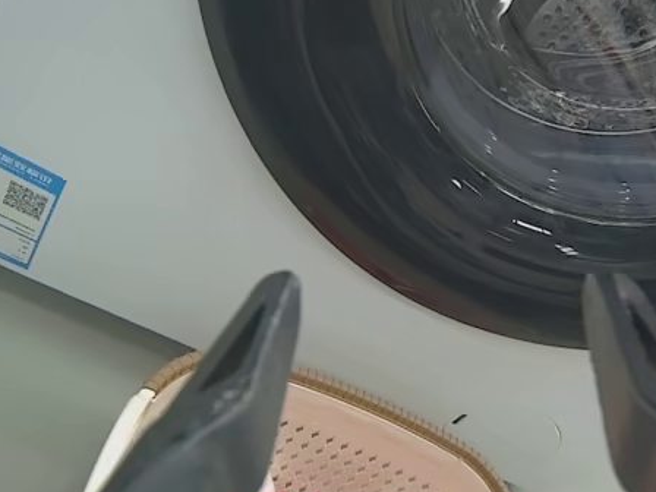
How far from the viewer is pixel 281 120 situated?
42.0 centimetres

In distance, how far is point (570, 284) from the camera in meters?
0.466

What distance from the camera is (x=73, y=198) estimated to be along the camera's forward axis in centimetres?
51.6

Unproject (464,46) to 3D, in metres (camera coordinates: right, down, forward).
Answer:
(0.086, -0.125, 0.440)

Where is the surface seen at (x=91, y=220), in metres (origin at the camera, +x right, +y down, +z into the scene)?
(-0.162, -0.017, 0.526)

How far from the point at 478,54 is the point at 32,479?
0.421 m

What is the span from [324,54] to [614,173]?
217mm

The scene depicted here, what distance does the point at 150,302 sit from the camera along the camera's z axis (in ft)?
1.890

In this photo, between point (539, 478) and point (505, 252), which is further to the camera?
point (539, 478)

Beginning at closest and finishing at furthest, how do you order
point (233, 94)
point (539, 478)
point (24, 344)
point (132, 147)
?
point (233, 94)
point (132, 147)
point (24, 344)
point (539, 478)

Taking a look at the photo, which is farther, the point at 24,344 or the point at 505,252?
the point at 24,344

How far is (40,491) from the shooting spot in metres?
0.521

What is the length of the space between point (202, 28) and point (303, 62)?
0.205ft

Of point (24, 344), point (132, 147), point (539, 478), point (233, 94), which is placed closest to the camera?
point (233, 94)

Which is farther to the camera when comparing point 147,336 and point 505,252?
point 147,336

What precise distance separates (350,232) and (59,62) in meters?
0.199

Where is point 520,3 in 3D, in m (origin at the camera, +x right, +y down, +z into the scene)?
(0.120, -0.152, 0.436)

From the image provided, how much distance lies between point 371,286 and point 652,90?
23.9cm

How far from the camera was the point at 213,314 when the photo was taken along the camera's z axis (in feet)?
1.890

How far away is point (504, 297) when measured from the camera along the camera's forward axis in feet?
1.549

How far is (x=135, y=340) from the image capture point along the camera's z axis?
63.6 cm

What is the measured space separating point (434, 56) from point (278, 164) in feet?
0.375

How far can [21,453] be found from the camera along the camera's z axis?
532mm
